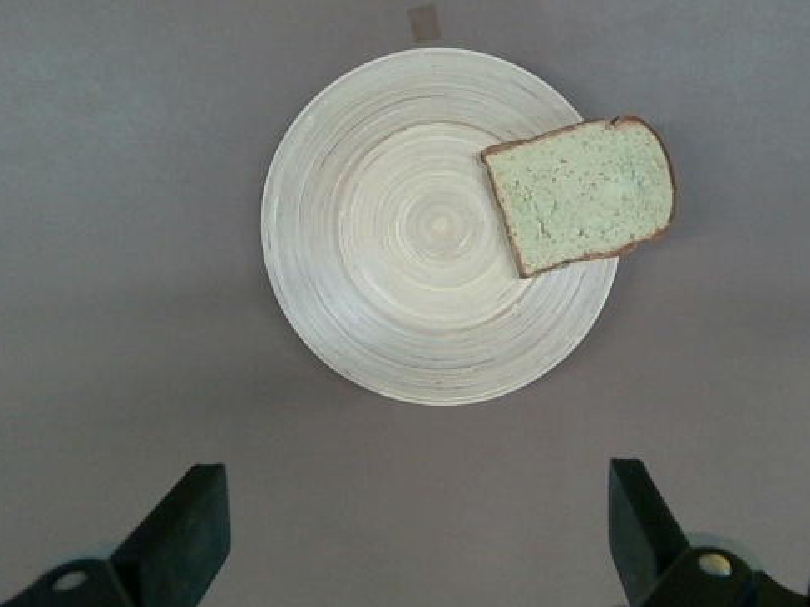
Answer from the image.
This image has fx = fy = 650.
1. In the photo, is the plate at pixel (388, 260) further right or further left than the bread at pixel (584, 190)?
Left
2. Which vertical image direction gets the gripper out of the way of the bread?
Down
